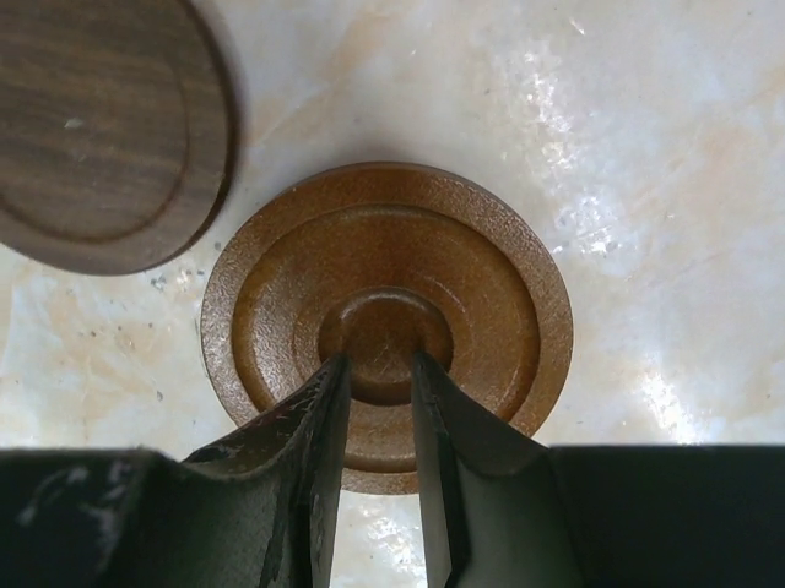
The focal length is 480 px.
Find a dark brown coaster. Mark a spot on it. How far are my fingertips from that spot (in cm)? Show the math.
Where the fingertips would meet: at (380, 363), depth ≈ 14.9 cm
Dark brown coaster: at (377, 262), depth ≈ 13.9 cm
Ahead = object depth - fingertip depth = 13.9 - 14.9 = -1.0 cm
Right of the fingertips ≈ -0.1 cm
Down from the fingertips ≈ -3.0 cm
Total distance = √(ahead² + right² + down²) = √((-1.0)² + (-0.1)² + (-3.0)²) = 3.2 cm
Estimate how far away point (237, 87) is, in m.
0.125
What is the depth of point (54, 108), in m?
0.123
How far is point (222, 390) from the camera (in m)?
0.154
